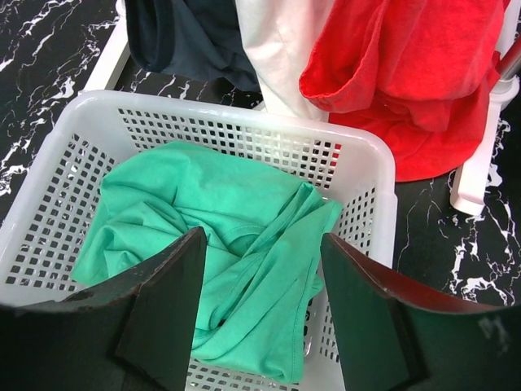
**Question:** Which of the two, the white basket @ (103, 126) or the green garment @ (264, 219), is farther from the gripper's fingertips right now?
**Answer:** the white basket

**Question:** Toward the red garment @ (400, 69): does the white basket @ (103, 126) go closer to the camera or farther from the camera?
**Answer:** closer

**Question:** Looking at this photo, which direction (right or left) should the gripper shift to avoid the red garment @ (400, 69)?
**Answer:** left

